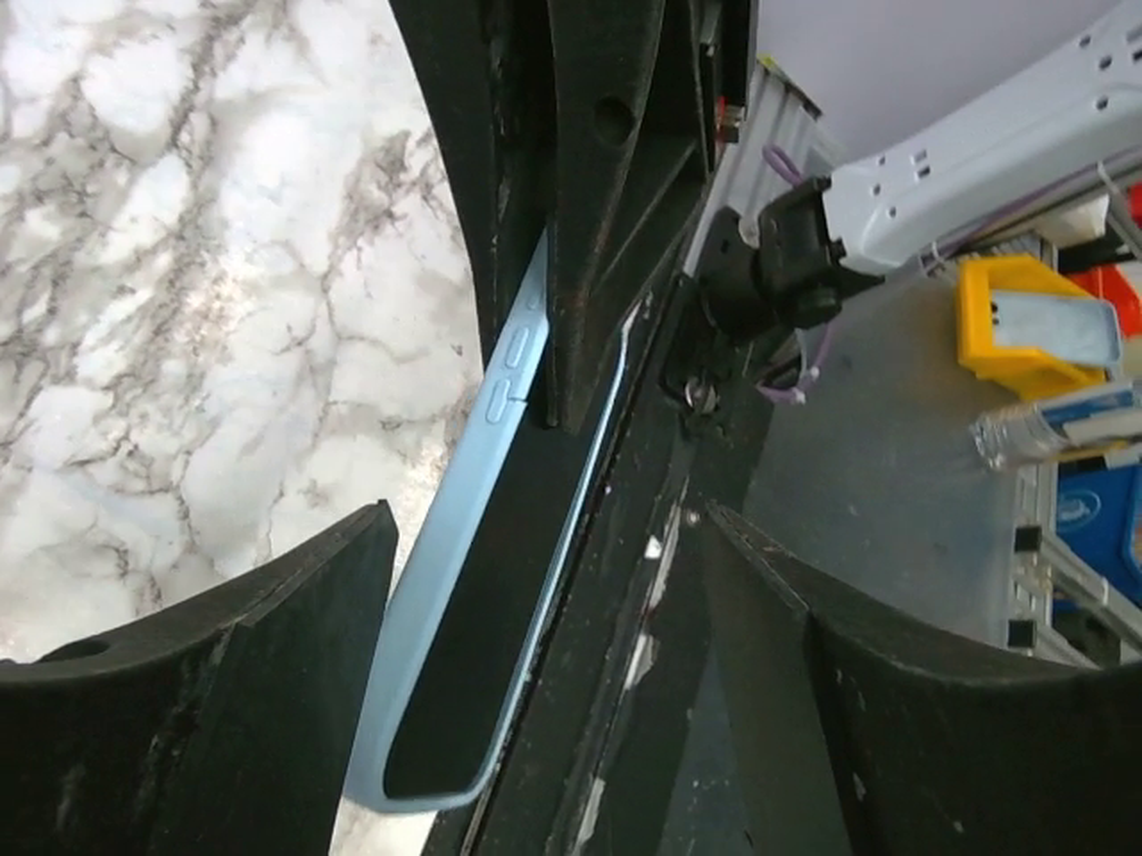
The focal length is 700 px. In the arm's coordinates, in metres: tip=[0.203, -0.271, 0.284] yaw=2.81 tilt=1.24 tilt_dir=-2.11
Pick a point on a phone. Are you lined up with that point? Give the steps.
Phone: at (491, 660)
Spot straight below the gripper: (516, 533)
Gap right in the image ≈ 0.002 m
Gap up in the image ≈ -0.028 m
Image right, in the arm's axes = (cos(yaw), sin(yaw)) = (cos(2.81), sin(2.81)) = (-0.946, 0.326)
Image up, in the arm's axes = (-sin(yaw), cos(yaw)) = (-0.326, -0.946)
Move = gap right × image right + gap up × image up = 0.002 × (-0.946, 0.326) + (-0.028) × (-0.326, -0.946) = (0.007, 0.027) m
New position = tip + move = (0.203, -0.271) + (0.007, 0.027) = (0.210, -0.244) m
Distance to move = √(0.007² + 0.027²) = 0.028 m
Lined up (within 0.02 m)? 0.028 ≥ 0.02, so no
